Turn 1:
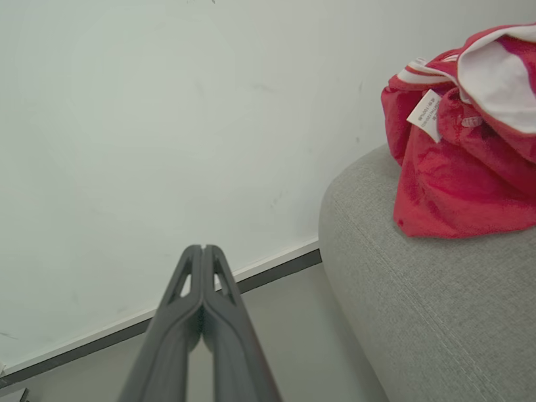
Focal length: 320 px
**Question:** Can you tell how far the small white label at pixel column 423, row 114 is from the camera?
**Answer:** 10.3 in

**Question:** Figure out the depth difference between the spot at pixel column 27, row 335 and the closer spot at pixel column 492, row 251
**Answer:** 20.1 in

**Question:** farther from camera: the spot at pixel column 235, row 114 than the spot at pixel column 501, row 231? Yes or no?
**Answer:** yes

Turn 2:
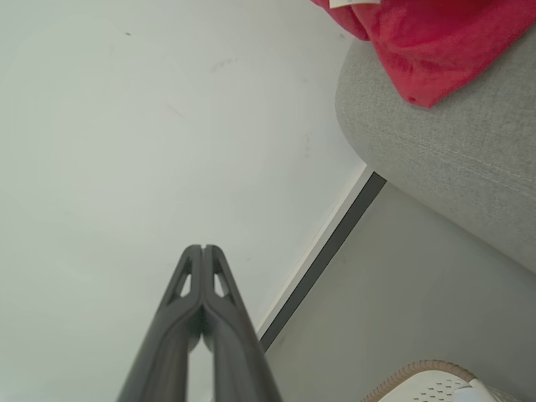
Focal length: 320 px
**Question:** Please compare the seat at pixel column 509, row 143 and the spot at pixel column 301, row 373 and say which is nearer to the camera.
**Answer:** the seat at pixel column 509, row 143

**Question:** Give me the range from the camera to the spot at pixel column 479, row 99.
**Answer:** 8.9 in

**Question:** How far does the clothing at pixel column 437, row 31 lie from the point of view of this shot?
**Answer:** 8.5 in

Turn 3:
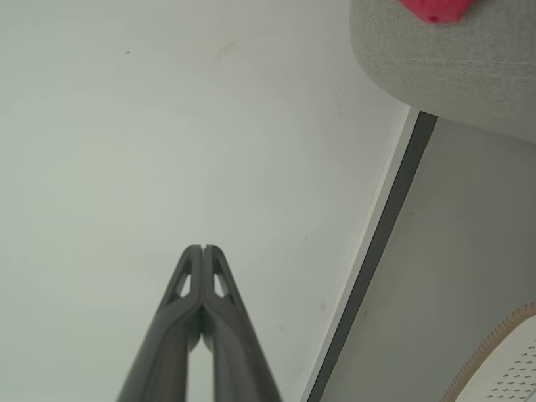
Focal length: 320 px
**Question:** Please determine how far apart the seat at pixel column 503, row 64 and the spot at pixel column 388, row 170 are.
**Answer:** 20.7 in

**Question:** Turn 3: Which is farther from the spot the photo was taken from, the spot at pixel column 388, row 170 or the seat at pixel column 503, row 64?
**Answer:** the spot at pixel column 388, row 170

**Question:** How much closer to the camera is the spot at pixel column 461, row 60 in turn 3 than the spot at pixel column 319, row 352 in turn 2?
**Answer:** 19.8 in

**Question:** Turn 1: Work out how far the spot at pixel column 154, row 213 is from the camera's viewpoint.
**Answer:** 26.8 in

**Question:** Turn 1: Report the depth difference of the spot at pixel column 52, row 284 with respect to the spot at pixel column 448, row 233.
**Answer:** 17.3 in

